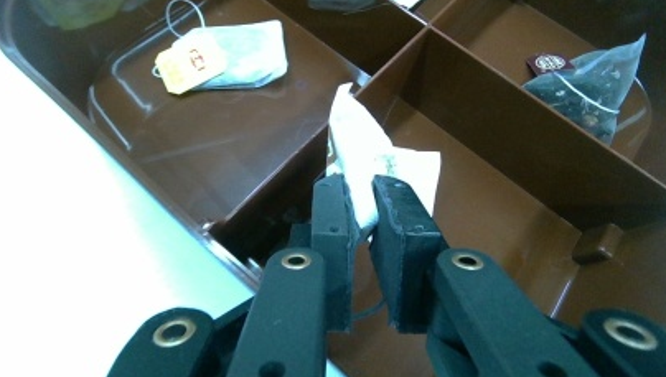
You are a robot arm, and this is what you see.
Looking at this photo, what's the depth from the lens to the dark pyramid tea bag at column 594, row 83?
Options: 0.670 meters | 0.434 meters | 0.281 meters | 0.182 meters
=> 0.182 meters
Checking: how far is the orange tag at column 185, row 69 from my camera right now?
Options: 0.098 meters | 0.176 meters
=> 0.176 meters
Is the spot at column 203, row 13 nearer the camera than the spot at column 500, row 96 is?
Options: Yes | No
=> No
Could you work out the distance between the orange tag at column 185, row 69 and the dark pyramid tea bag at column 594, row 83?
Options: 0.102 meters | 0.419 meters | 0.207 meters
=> 0.207 meters
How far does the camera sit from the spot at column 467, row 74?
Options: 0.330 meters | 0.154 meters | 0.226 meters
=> 0.154 meters
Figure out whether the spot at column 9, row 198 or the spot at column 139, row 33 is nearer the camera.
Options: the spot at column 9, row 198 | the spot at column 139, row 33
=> the spot at column 9, row 198
